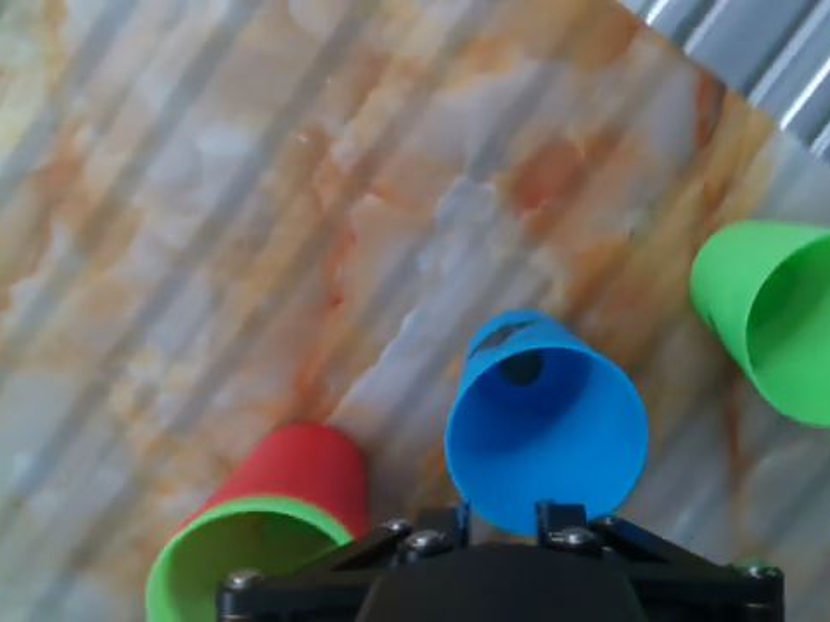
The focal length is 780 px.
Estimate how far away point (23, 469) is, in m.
0.360
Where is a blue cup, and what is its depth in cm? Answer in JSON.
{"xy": [547, 432], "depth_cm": 36.1}
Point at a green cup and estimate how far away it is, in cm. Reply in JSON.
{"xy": [815, 299], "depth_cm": 36.0}
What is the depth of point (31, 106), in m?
0.327
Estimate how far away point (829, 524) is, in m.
0.411
